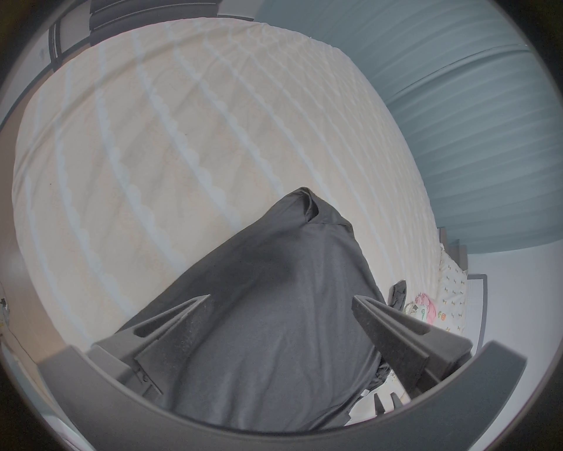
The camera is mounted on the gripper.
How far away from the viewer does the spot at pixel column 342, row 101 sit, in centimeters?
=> Maybe 35.4 centimeters.
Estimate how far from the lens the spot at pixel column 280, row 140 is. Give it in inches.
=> 8.6 inches or so.
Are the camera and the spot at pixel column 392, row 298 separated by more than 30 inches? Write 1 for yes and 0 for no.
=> 0
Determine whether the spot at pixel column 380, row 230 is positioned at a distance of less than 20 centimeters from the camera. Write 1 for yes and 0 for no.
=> 0
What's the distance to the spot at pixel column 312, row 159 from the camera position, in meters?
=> Roughly 0.245 meters.
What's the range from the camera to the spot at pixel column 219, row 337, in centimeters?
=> The camera is 13.8 centimeters from the spot at pixel column 219, row 337.
